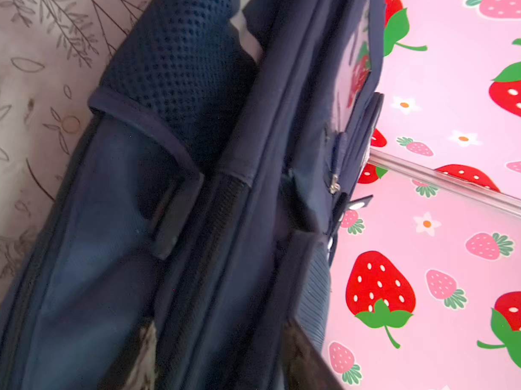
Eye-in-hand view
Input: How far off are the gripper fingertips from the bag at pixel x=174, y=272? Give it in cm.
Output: 2.8 cm.
